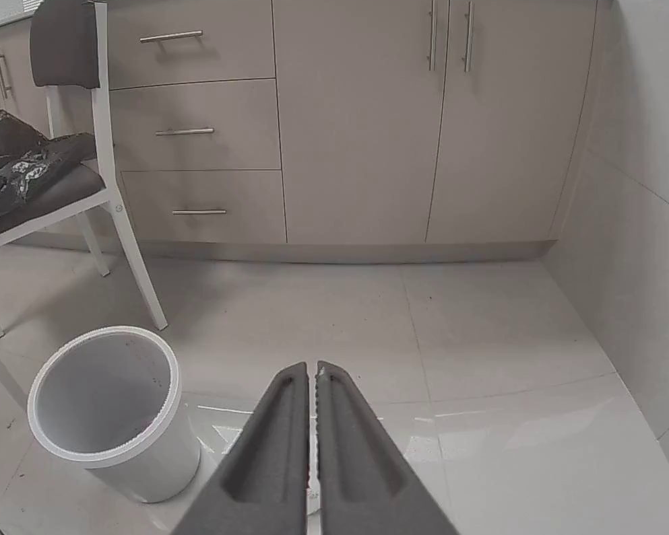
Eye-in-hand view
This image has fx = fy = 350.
Input: Is the point at (x=110, y=67) nearer the camera than the point at (x=549, y=225) is? (Y/N)
Output: Y
Input: Is the point at (x=71, y=229) nearer the camera than the point at (x=131, y=258) is? (Y/N)
Output: N
Input: Is the point at (x=232, y=407) nearer the camera than the point at (x=502, y=222) is? (Y/N)
Output: Y
Input: Guess how far the point at (x=436, y=210) is from the lens. Report lengths in mm.
Output: 878 millimeters
Input: Please give distance of the point at (x=71, y=229) from the point at (x=131, y=258). Report lengths in mm.
Output: 499 millimeters
